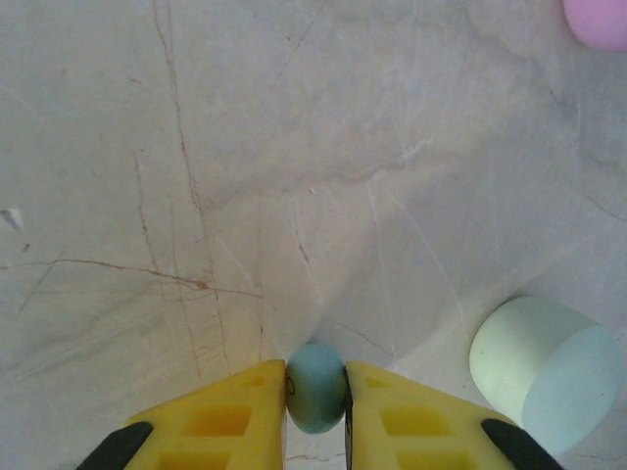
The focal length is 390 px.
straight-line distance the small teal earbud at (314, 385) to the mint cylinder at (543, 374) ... 7 centimeters.
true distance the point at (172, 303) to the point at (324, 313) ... 4 centimeters.
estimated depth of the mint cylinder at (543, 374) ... 10 centimeters.
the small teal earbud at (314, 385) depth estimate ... 8 centimeters.
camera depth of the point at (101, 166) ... 7 centimeters.
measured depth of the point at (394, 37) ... 8 centimeters.
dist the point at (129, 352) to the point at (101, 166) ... 4 centimeters.
